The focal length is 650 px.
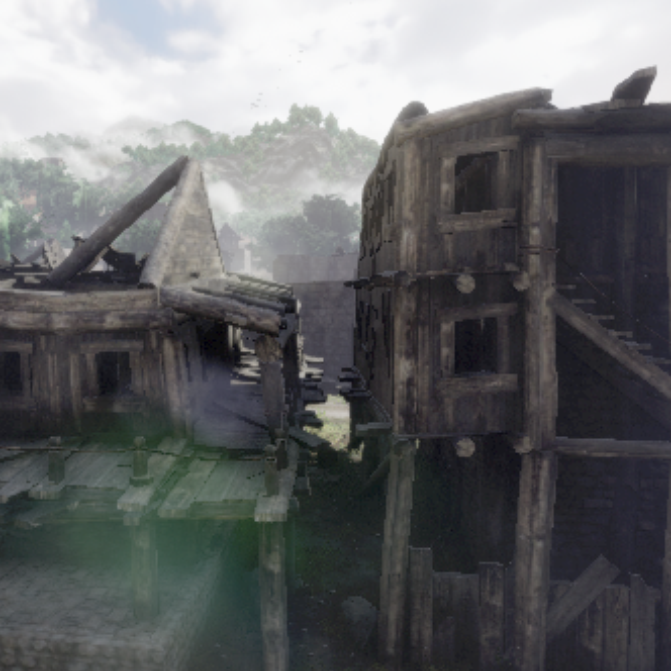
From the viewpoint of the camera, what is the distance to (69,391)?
12.6 m

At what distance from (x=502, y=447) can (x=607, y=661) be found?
3.96 meters

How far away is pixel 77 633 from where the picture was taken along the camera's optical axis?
9.99 meters

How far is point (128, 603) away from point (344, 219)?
6911 cm

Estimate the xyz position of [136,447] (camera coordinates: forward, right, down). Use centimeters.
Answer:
(1061, -341, 190)

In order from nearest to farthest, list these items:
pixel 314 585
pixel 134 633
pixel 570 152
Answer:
pixel 134 633, pixel 570 152, pixel 314 585

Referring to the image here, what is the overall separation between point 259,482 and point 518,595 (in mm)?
4804

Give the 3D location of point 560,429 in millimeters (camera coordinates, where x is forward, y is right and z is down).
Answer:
(13914, 4391, 1879)

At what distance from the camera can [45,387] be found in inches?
499

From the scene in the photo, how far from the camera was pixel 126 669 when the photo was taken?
31.9 ft

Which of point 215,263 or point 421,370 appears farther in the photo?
point 215,263

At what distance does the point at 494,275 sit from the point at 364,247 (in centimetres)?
761

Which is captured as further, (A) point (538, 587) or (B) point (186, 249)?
(B) point (186, 249)

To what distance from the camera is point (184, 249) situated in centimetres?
1536

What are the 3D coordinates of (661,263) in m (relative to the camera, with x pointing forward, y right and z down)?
(13.80, 6.23, -1.42)

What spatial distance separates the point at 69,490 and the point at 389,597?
5.88 m

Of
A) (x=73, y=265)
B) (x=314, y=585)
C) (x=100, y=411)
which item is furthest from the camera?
(x=73, y=265)

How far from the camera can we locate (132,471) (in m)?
11.2

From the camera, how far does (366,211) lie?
61.8 ft

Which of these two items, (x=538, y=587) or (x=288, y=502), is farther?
(x=538, y=587)

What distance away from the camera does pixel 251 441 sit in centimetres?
1343

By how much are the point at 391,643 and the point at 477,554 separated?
315 cm

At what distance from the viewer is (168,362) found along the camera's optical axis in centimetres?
1246
